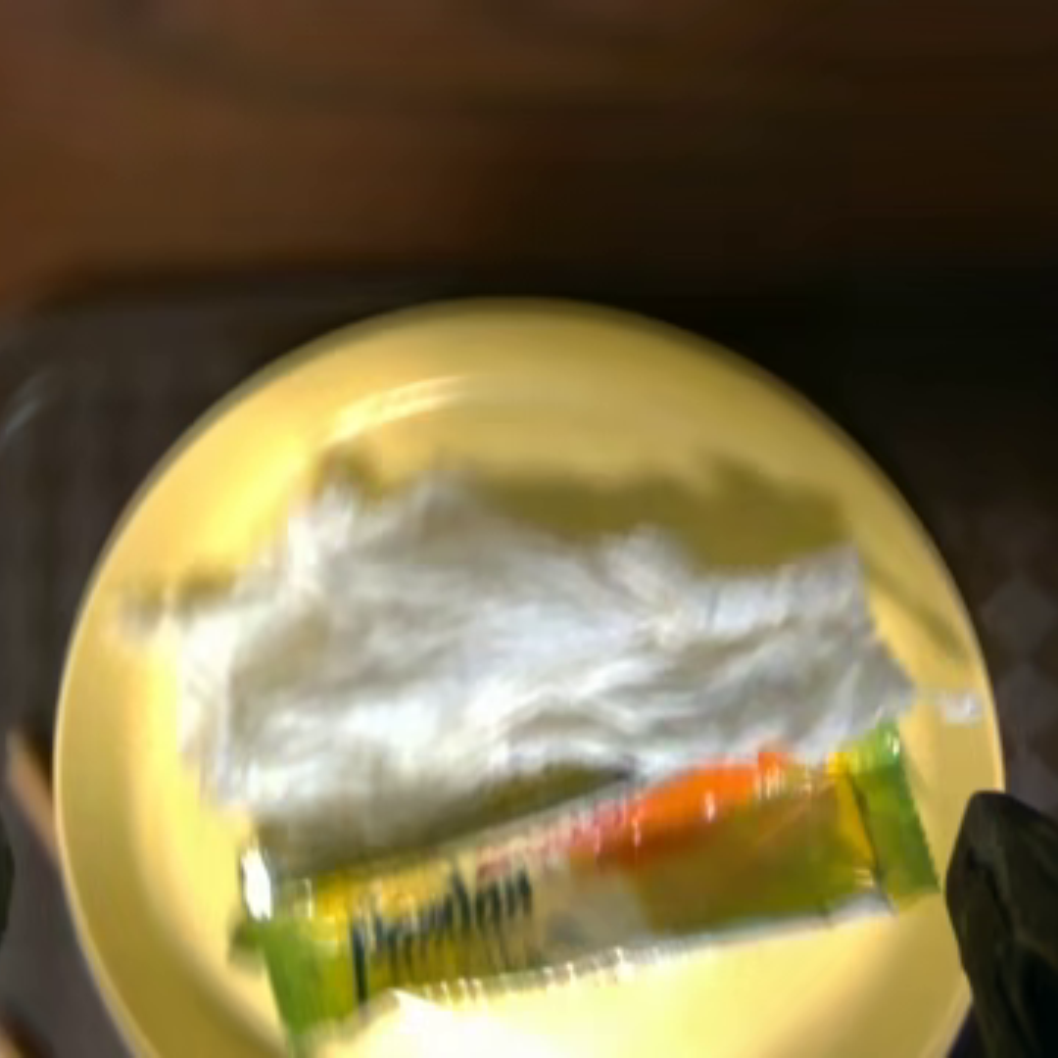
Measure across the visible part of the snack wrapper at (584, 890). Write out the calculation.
Real size ≈ 2.9 cm
Opposite edges: (567, 811), (601, 966)
Apparent size = √((601 − 567)² + (966 − 811)²) = 159 px
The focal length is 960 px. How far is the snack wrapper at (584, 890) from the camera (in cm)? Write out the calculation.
Depth = focal length × real size / apparent size = 960 × 2.9 / 159 = 17.5 cm
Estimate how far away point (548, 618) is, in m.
0.18
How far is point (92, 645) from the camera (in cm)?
20.3
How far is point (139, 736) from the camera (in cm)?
20.8
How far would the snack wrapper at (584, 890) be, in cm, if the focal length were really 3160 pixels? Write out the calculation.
Depth = focal length × real size / apparent size = 3160 × 2.9 / 159 = 57.6 cm
